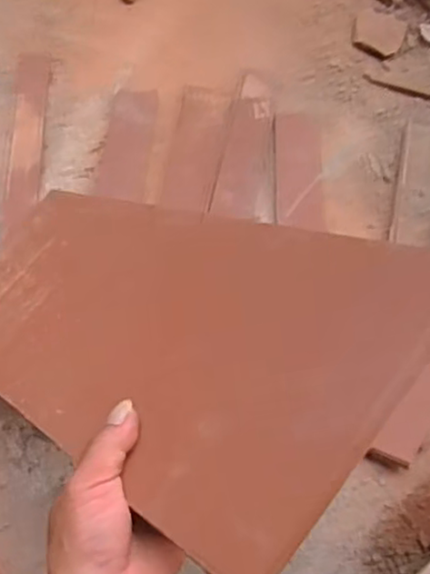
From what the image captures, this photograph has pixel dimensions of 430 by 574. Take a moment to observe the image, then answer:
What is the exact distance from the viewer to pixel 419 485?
67.3 centimetres

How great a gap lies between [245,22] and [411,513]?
0.773 meters

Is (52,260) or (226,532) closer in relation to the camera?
(226,532)

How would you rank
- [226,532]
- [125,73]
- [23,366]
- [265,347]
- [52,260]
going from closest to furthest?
[226,532]
[265,347]
[23,366]
[52,260]
[125,73]

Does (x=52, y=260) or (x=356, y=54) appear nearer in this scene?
(x=52, y=260)

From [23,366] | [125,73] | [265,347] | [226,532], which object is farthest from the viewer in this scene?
[125,73]

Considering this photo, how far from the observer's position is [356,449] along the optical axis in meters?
0.315

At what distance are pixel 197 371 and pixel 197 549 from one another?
12.1cm

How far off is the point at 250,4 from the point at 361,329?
888 millimetres

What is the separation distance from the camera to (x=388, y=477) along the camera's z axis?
678mm

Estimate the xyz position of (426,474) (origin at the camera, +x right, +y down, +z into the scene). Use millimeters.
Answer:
(216, 192, 681)

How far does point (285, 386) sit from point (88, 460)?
0.120 meters

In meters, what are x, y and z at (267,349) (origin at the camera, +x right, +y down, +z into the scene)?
(0.030, 0.037, 0.394)

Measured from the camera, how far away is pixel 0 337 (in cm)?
57.6

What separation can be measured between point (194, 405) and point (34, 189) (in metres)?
0.540

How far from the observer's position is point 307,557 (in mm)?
614

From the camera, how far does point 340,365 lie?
14.10 inches

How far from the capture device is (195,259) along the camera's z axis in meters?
0.506

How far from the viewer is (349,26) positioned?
109.3cm

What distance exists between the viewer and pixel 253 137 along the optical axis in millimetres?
932

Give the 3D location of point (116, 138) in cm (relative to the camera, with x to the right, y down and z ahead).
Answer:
(-13.0, -19.0, 92.9)

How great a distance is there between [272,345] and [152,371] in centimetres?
8.8
